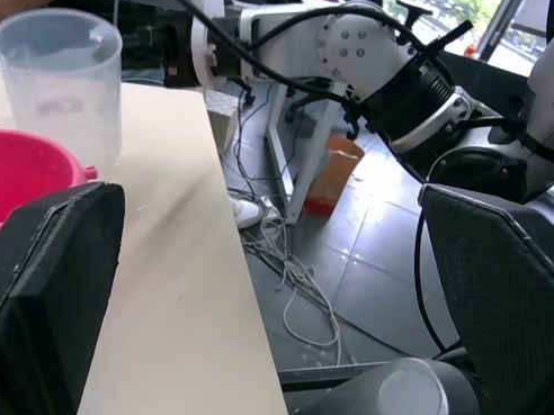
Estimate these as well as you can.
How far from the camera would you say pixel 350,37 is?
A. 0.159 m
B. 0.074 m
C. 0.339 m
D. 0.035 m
C
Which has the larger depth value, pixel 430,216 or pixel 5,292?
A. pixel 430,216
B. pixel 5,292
A
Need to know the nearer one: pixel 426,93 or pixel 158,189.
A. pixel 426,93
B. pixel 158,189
A
